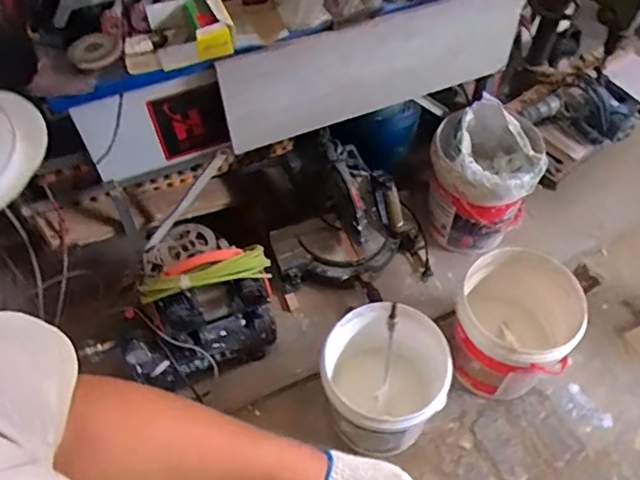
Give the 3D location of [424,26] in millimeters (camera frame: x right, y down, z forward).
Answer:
(261, -531, 1352)

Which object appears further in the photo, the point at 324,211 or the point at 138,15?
the point at 324,211

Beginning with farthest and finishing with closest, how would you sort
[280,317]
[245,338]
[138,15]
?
[280,317] > [245,338] > [138,15]

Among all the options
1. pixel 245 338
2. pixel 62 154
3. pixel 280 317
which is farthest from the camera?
pixel 280 317

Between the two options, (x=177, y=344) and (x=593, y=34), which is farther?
(x=593, y=34)

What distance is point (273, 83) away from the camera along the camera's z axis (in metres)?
1.275

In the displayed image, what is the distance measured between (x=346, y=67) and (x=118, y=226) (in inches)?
32.42

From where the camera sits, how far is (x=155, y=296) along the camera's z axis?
4.211ft

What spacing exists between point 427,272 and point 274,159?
0.694 metres

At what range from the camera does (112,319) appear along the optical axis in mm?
1450

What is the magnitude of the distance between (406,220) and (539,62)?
0.890 m

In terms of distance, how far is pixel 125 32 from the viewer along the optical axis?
1.258 m

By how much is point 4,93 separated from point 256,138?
54.1 centimetres

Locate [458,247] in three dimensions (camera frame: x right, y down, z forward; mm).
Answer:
(480, 27, 1875)

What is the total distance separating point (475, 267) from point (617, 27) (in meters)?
0.895

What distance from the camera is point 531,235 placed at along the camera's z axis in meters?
2.194

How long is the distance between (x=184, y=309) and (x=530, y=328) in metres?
0.982

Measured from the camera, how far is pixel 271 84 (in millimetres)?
1275

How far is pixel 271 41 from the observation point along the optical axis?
1.223 m

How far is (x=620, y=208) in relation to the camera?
2.101 metres

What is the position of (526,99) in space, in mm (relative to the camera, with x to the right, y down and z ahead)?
(723, -493, 1894)

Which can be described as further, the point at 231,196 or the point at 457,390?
the point at 231,196

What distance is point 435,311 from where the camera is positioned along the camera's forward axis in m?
1.939
